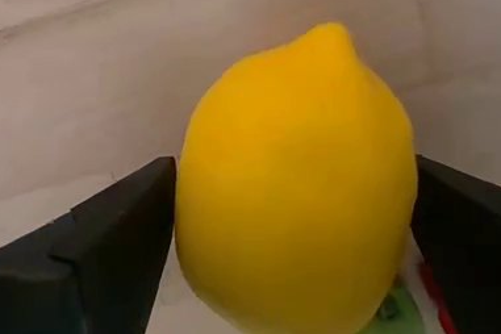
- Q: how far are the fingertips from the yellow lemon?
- 3.0 cm
